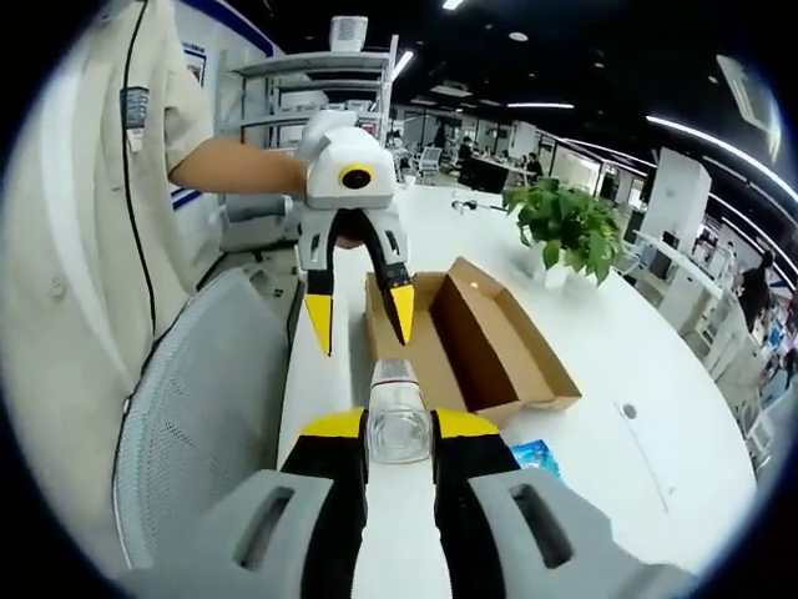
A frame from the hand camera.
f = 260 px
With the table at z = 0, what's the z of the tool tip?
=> 0.21m
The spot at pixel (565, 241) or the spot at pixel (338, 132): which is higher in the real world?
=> The spot at pixel (338, 132)
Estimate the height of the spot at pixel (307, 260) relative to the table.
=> 0.23m
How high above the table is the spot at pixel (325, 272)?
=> 0.22m
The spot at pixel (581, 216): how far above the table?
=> 0.23m
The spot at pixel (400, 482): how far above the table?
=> 0.00m
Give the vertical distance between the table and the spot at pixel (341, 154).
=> 0.31m
